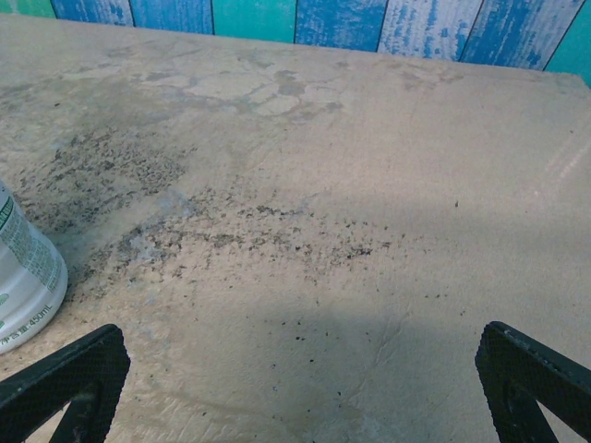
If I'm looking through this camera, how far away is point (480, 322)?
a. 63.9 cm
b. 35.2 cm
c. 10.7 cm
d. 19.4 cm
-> d
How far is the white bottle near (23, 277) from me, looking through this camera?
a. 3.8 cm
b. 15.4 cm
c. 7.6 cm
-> b
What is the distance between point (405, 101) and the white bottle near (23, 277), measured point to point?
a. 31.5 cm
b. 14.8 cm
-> a
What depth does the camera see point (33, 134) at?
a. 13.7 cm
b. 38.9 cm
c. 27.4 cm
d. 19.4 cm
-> c
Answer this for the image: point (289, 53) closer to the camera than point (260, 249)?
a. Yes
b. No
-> b
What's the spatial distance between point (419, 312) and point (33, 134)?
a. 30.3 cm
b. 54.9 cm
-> a
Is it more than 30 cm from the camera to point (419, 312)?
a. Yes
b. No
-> b
